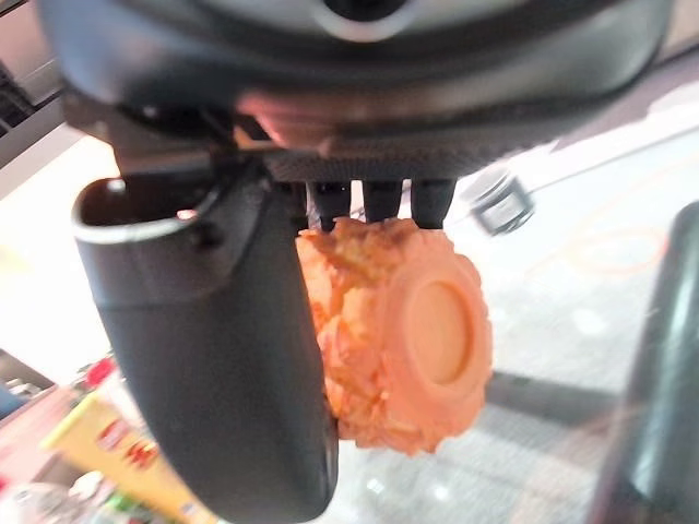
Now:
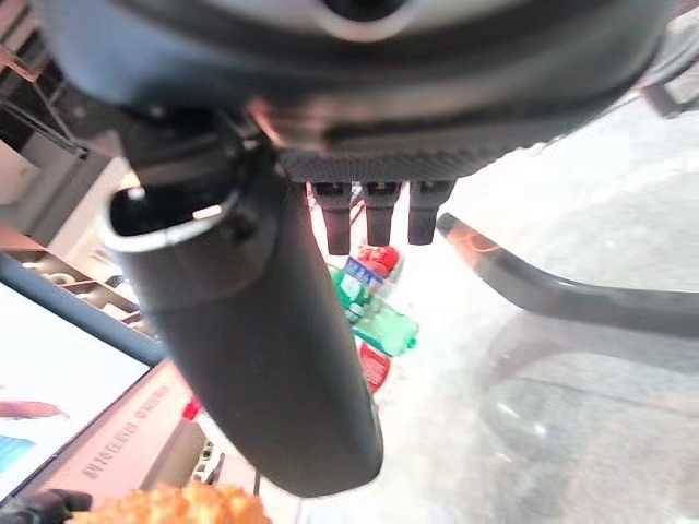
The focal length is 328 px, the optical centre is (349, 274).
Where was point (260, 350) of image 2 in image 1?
on the gripper
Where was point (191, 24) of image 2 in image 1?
on the gripper
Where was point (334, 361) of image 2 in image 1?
on the gripper
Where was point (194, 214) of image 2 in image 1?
moved
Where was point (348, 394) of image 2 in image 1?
on the gripper
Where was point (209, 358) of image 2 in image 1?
on the gripper
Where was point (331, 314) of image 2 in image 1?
moved
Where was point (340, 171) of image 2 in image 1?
on the gripper
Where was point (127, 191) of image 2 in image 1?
on the gripper
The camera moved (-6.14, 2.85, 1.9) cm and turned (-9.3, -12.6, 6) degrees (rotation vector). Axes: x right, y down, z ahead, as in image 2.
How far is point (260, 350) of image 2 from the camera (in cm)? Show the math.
Match in image 1: it moves with the camera, so can't triangulate
Depth ~ 6.5 cm
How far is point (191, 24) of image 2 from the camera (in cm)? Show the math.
Match in image 1: it moves with the camera, so can't triangulate
Depth ~ 3.8 cm
